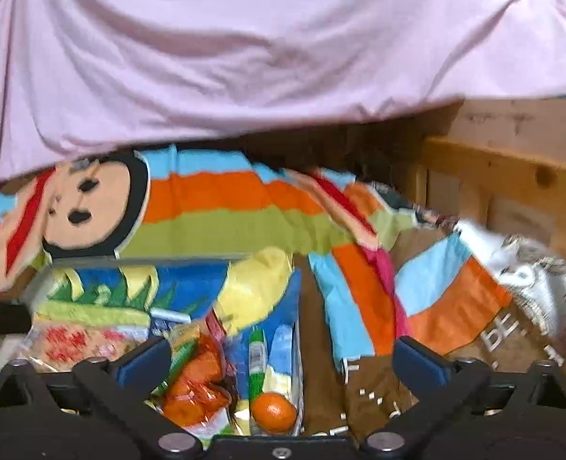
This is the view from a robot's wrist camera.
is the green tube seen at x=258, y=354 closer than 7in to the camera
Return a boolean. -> false
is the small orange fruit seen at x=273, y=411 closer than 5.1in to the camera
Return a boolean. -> false
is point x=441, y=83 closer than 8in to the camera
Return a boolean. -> false
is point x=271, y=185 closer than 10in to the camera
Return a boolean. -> false
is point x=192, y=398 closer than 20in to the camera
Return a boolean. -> true
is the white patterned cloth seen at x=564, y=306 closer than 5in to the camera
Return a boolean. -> false
